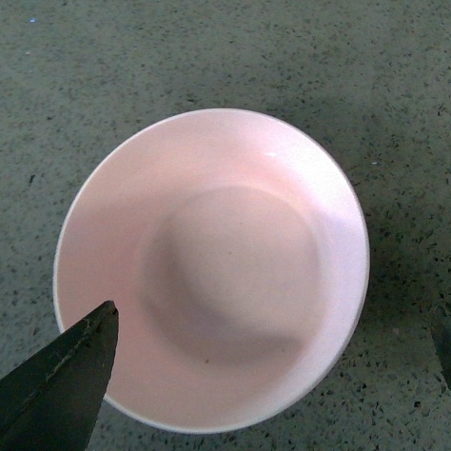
Q: i need the depth for the bowl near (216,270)
Measure in centimetres.
A: 17.5
Q: Compared with the jaws, is the bowl on the left or the right?
A: left
